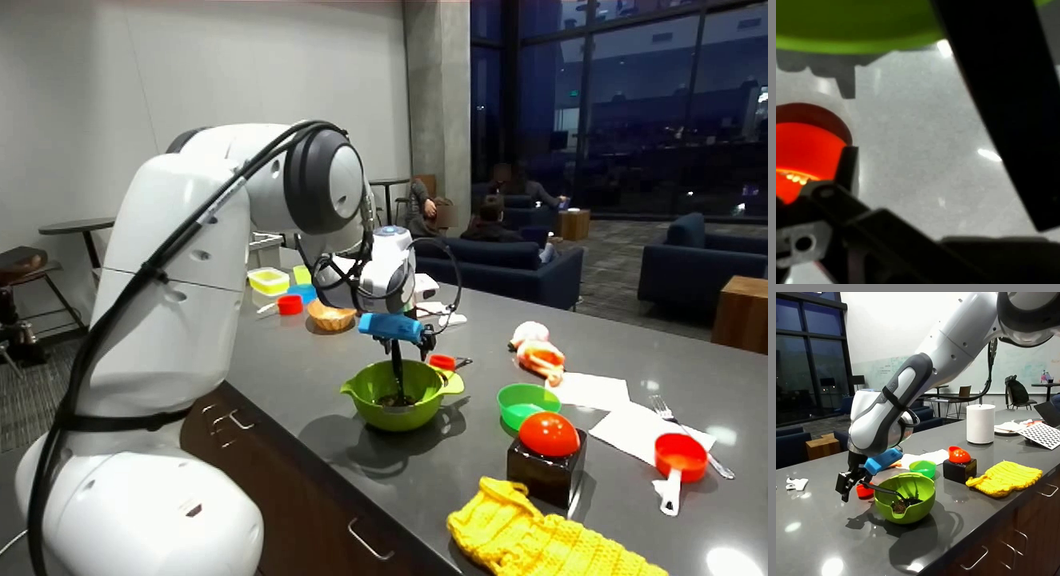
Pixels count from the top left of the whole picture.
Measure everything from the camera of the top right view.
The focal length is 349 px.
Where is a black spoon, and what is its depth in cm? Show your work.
Location: (1013, 96)
Edges: (972, 97), (1053, 64)
Size in the image = √((1053 - 972)² + (97 - 64)²) = 87 px
Real size ≈ 1.9 cm
Distance from the camera = focal length · real size / size in the image = 349 · 1.9 / 87 = 7.6 cm
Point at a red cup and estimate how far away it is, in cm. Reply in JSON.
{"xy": [795, 153], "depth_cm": 17.7}
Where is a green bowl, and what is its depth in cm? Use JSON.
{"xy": [799, 14], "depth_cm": 9.7}
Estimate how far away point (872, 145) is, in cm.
22.5
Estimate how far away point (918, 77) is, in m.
0.20
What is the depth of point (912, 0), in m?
0.10
